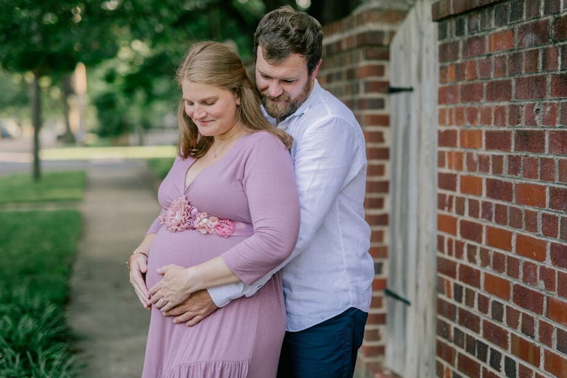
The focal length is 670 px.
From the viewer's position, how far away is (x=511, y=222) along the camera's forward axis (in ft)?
8.53

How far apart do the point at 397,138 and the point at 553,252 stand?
4.96 ft

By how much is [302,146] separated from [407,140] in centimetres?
159

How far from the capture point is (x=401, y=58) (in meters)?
3.62

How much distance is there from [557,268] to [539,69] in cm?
70

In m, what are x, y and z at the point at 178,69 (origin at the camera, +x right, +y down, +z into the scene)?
(-0.34, -0.39, 2.19)

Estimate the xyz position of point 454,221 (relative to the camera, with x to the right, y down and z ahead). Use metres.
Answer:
(0.79, 0.15, 3.09)

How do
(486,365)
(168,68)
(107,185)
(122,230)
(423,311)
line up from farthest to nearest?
(107,185)
(168,68)
(122,230)
(423,311)
(486,365)

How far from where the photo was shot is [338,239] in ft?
7.47

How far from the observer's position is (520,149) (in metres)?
2.53

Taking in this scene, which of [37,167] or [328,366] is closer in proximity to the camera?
[328,366]

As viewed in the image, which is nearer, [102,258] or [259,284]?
[259,284]

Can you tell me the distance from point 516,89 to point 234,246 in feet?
4.19

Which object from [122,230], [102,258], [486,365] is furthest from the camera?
[122,230]

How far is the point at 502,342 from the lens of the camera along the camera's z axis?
2.69m

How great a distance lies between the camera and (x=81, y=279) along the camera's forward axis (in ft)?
23.0

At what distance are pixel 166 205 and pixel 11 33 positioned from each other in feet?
15.0

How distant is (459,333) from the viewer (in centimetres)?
306

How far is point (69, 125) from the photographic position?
137 ft

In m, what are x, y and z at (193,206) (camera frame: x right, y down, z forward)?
(-0.29, 0.06, 2.18)

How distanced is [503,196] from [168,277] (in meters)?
1.37

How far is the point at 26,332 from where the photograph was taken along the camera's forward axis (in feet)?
14.2

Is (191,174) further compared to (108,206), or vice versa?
(108,206)
